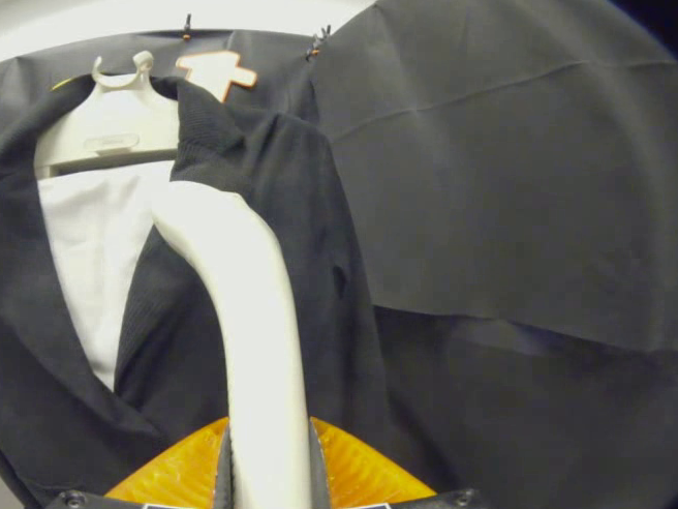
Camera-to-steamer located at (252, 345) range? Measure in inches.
4.4 inches
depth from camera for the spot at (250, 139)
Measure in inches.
10.3 inches
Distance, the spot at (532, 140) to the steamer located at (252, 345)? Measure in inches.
17.8 inches
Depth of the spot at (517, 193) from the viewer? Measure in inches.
15.7 inches
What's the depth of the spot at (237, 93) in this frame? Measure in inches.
29.0 inches
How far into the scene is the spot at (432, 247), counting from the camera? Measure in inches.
20.2 inches
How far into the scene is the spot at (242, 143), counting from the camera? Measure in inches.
10.0 inches
